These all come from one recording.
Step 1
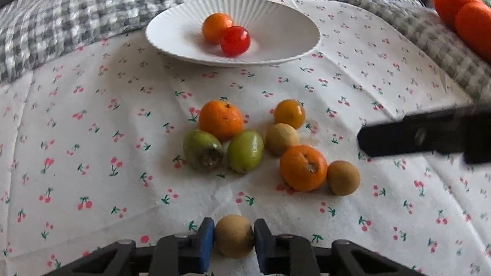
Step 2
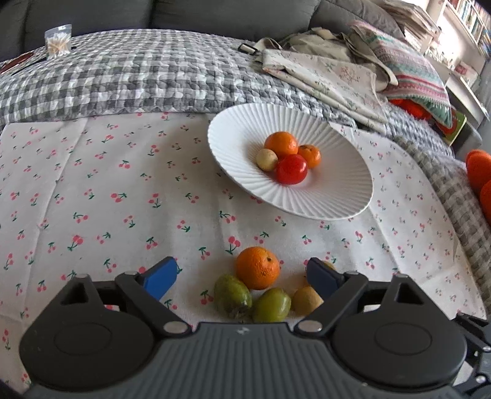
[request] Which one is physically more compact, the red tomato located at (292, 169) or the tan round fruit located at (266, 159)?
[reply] the tan round fruit
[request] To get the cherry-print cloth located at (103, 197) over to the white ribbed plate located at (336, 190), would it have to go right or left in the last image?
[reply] right
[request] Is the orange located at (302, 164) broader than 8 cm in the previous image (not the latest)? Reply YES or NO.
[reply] NO
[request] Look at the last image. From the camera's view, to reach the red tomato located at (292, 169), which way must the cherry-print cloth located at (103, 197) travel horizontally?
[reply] right
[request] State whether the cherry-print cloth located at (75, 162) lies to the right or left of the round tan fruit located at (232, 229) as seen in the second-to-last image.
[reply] left
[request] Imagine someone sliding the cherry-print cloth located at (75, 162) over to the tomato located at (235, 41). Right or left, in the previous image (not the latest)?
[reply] right
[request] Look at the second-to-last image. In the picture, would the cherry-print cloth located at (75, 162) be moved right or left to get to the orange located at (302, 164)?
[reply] right
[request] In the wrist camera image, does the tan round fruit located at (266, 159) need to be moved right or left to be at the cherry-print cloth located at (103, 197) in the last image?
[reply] left
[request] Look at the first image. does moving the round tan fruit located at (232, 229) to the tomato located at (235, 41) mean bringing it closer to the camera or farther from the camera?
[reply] farther
